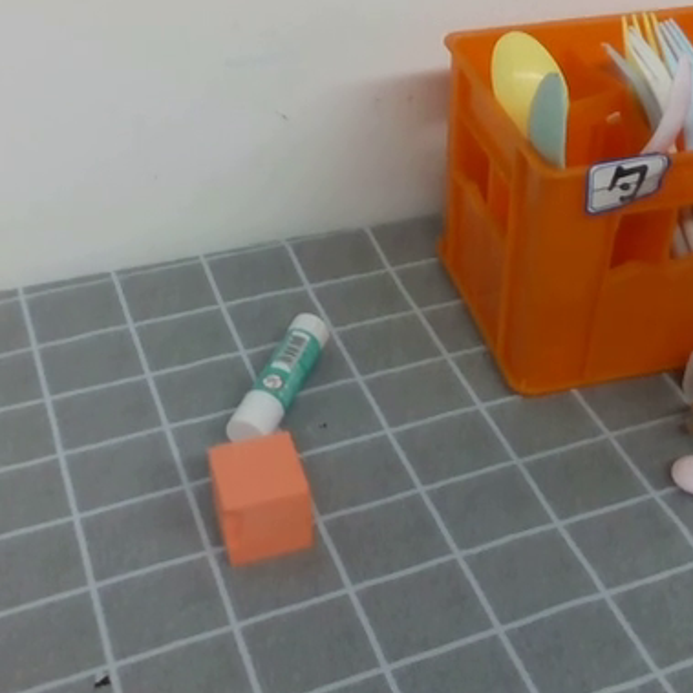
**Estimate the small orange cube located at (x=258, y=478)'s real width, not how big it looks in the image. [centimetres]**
3.9 centimetres

